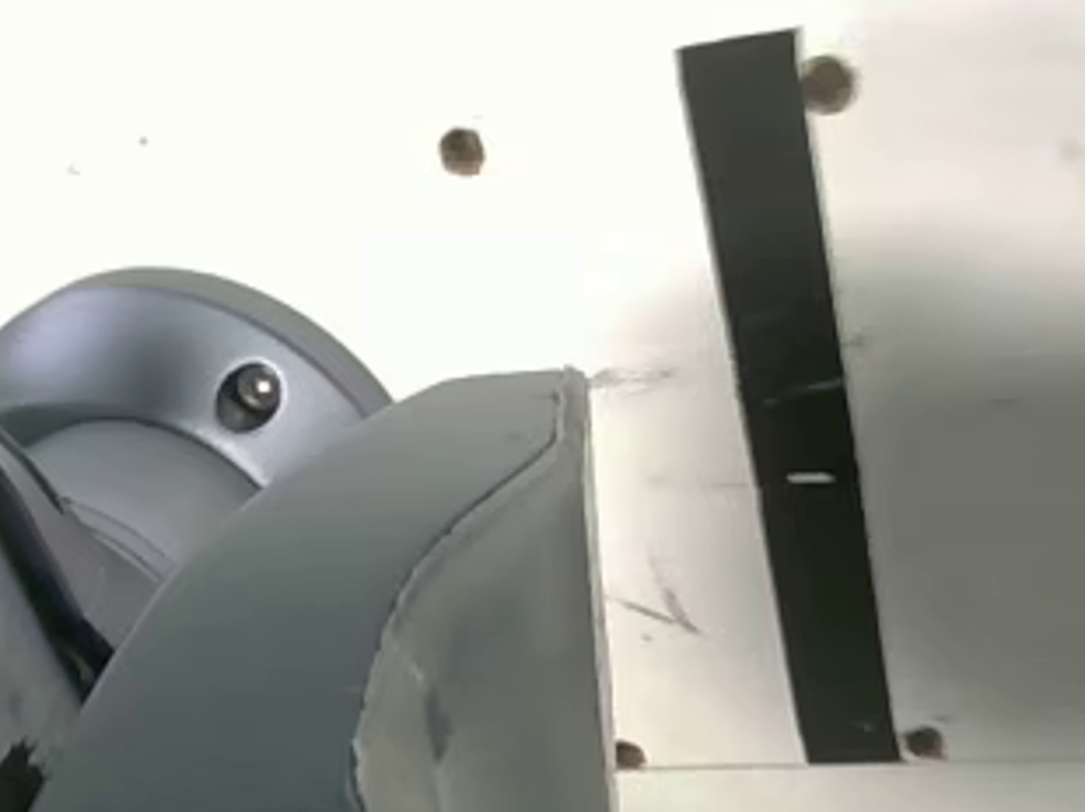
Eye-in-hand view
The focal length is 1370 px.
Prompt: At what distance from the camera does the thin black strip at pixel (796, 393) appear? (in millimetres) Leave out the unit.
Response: 250

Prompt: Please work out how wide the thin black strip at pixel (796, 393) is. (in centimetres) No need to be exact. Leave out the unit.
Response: 2

